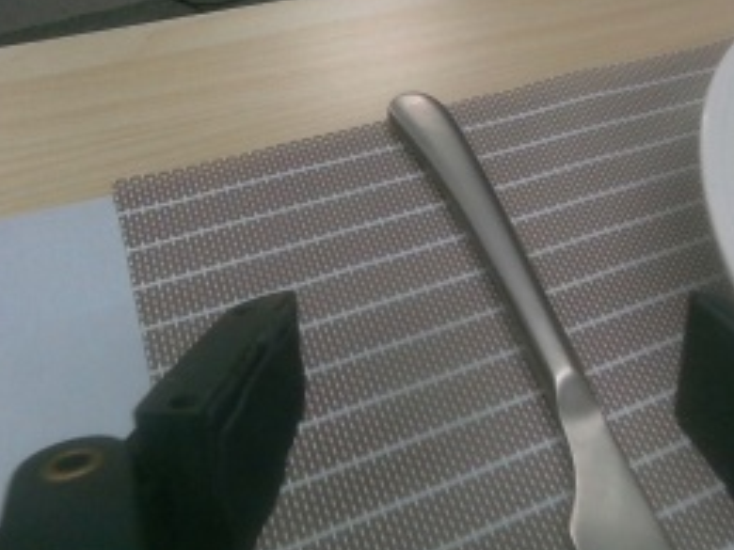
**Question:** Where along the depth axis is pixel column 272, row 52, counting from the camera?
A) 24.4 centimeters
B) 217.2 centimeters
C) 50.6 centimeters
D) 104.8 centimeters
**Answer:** A) 24.4 centimeters

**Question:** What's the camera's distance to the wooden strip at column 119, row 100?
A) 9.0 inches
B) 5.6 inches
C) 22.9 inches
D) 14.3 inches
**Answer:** A) 9.0 inches

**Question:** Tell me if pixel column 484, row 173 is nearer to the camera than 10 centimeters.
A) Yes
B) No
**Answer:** B) No

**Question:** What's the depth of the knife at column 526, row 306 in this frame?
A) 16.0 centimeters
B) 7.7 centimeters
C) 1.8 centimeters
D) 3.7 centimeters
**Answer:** A) 16.0 centimeters

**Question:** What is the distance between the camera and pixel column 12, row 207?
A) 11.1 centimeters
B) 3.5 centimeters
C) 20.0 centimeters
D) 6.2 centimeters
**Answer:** C) 20.0 centimeters

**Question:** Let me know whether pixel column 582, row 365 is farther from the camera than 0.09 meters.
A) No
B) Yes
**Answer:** B) Yes

